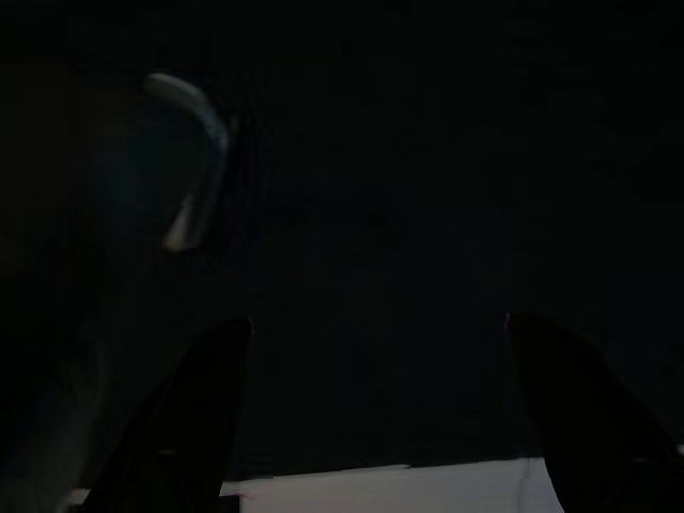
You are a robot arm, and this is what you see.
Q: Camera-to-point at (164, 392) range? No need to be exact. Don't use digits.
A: seven centimetres
